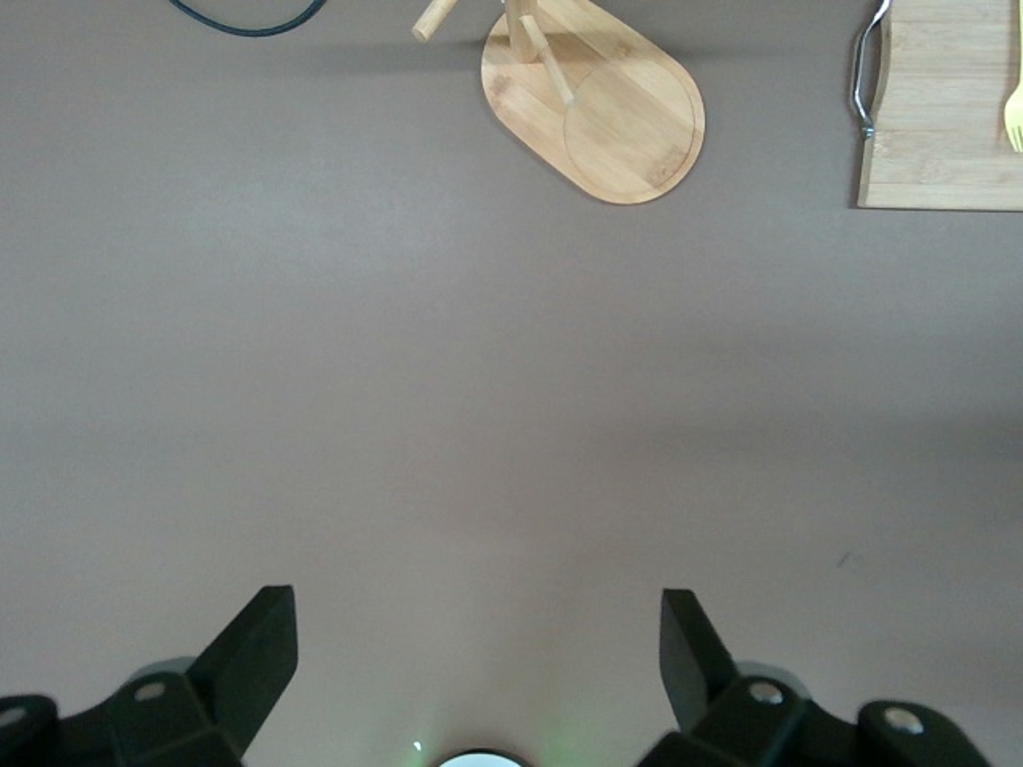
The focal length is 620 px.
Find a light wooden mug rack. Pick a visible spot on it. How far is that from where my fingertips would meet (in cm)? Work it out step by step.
Where the fingertips would meet: pixel (477, 624), depth ~ 16.4 cm
Light wooden mug rack: pixel (633, 127), depth ~ 56.7 cm
Forward = object depth - fingertip depth = 56.7 - 16.4 = 40.3 cm
Right of the fingertips ~ 11.8 cm
Down from the fingertips ~ -30.4 cm
Distance = sqrt(forward**2 + right**2 + down**2) = sqrt(40.3**2 + 11.8**2 + (-30.4)**2) = 51.8 cm
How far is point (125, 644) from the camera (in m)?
0.70
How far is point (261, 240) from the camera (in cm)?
60.7
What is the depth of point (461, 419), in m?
0.64
